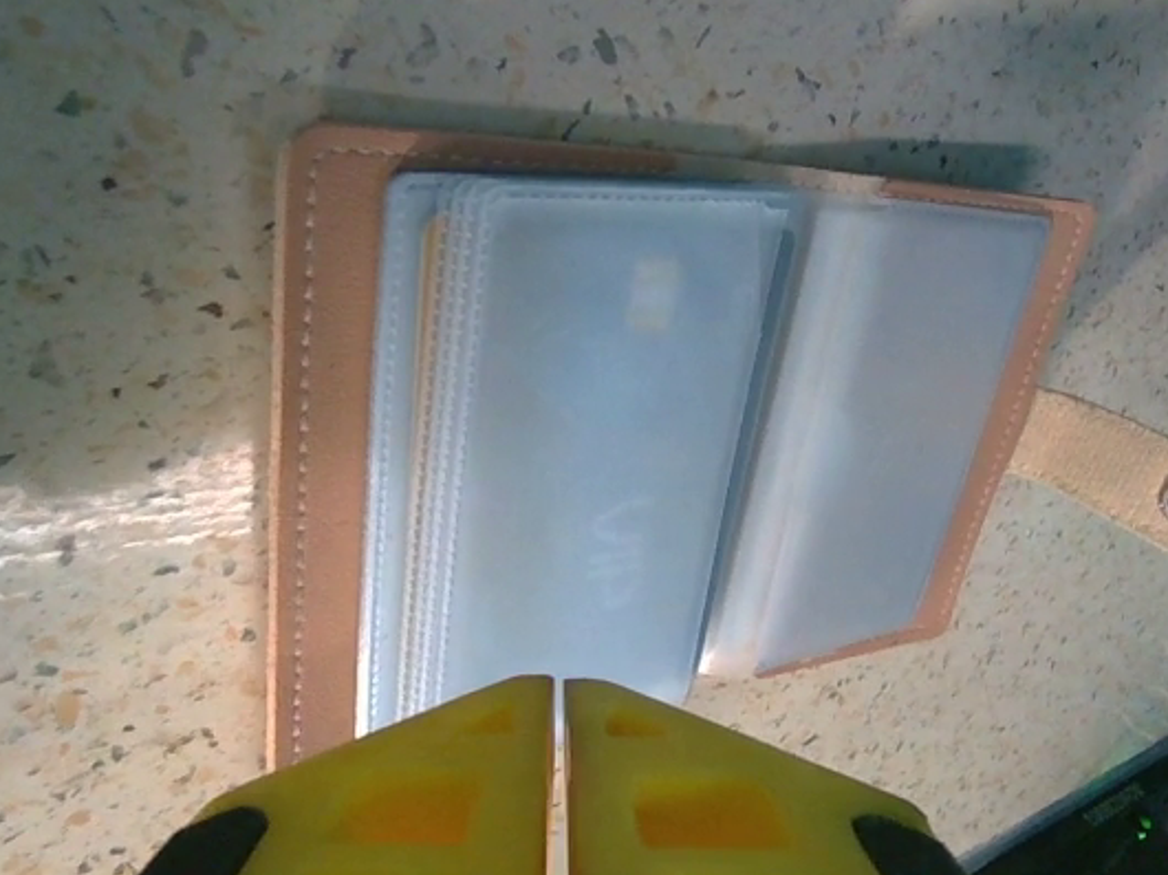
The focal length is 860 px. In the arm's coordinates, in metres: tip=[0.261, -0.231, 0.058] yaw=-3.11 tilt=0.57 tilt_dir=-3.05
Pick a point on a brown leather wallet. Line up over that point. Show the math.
Brown leather wallet: pixel (338, 166)
Spot straight below the gripper: (414, 553)
Offset right in the image ≈ -0.004 m
Offset up in the image ≈ 0.054 m
Image right, in the arm's axes = (cos(yaw), sin(yaw)) = (cos(-3.11), sin(-3.11)) = (-1.000, -0.032)
Image up, in the arm's axes = (-sin(yaw), cos(yaw)) = (0.032, -1.000)
Move = offset right * image right + offset up * image up = -0.004 * (-1.000, -0.032) + 0.054 * (0.032, -1.000) = (0.006, -0.054) m
Goal = tip + move = (0.261, -0.231) + (0.006, -0.054) = (0.267, -0.285) m
Length of the move = sqrt(0.006^2 + (-0.054)^2) = 0.054 m
Lined up already (within 0.02 m)? 0.054 >= 0.02, so no
